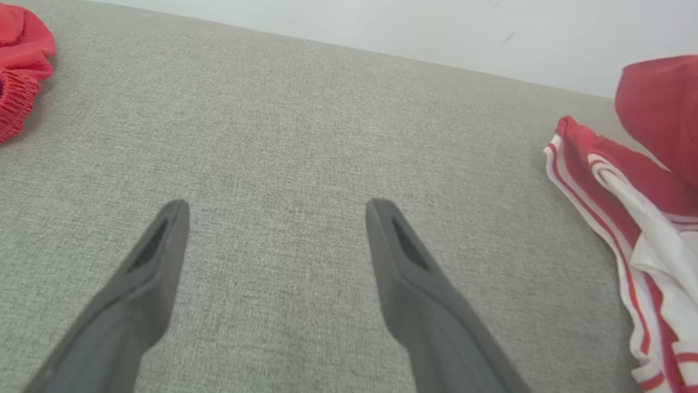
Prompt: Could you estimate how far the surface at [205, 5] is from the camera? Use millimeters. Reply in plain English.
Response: From where the picture was taken, the surface at [205, 5] is about 548 mm away.

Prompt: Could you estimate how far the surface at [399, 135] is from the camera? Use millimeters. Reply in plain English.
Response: From where the picture was taken, the surface at [399, 135] is about 287 mm away.

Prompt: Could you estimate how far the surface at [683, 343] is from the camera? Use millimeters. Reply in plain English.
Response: From where the picture was taken, the surface at [683, 343] is about 198 mm away.

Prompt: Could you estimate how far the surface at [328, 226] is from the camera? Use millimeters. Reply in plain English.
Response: From where the picture was taken, the surface at [328, 226] is about 211 mm away.

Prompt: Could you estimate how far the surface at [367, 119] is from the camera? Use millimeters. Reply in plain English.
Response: From where the picture was taken, the surface at [367, 119] is about 295 mm away.

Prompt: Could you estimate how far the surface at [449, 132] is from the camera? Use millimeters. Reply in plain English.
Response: From where the picture was taken, the surface at [449, 132] is about 307 mm away.

